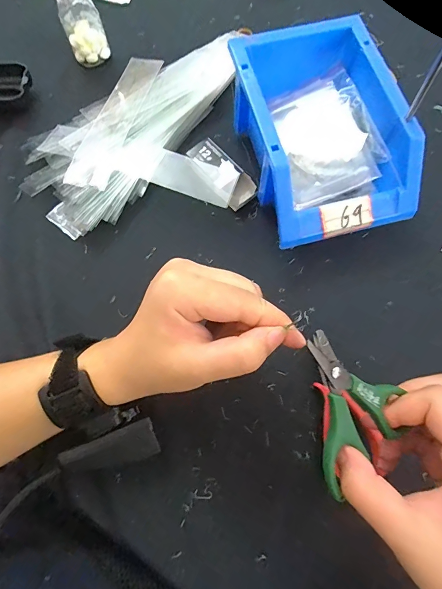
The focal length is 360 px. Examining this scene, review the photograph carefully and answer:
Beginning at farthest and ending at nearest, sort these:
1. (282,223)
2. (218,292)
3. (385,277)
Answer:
(385,277) > (282,223) > (218,292)

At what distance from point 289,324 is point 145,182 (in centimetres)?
22.0

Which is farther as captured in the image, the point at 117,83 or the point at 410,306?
the point at 117,83

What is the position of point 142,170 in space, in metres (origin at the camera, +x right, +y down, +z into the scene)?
(-0.076, -0.120, 0.346)

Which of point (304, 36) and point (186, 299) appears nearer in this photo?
point (186, 299)

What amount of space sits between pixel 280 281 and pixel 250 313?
0.134 meters

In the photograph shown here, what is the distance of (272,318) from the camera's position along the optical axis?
20.6 centimetres

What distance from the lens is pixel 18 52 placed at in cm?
41.0

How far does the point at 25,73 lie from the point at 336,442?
440 mm

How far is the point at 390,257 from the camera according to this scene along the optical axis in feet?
1.094

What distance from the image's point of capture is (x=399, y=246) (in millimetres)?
337

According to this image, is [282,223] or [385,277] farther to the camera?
[385,277]

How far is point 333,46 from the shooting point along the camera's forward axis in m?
0.330

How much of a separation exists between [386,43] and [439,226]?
0.246m

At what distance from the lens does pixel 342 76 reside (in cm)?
34.4

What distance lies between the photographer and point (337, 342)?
0.311 meters

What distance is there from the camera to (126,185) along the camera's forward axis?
0.339m

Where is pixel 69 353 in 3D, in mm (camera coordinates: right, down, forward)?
(-106, 41, 249)

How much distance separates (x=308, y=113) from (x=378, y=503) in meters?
0.325

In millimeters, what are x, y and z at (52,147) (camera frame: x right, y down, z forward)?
(-165, -144, 350)

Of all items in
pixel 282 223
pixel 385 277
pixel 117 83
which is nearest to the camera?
pixel 282 223

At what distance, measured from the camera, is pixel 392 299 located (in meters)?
0.323

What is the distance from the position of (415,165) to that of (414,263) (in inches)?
3.52
